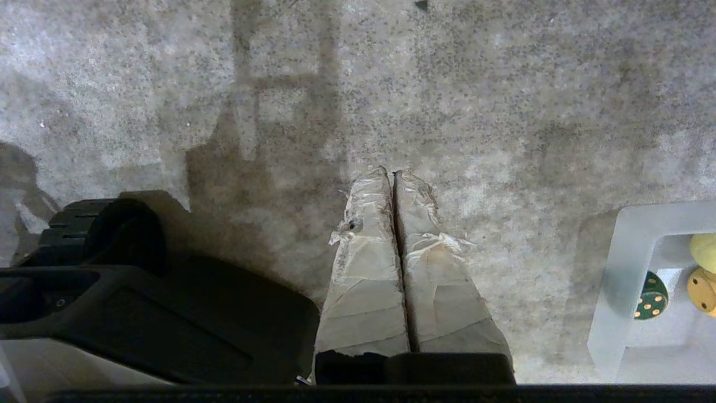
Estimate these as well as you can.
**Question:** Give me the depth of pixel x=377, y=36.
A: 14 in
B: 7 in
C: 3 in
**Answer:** A

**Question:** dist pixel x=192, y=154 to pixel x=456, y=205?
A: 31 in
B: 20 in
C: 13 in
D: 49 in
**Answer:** C

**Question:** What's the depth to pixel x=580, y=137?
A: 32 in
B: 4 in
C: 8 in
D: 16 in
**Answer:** D

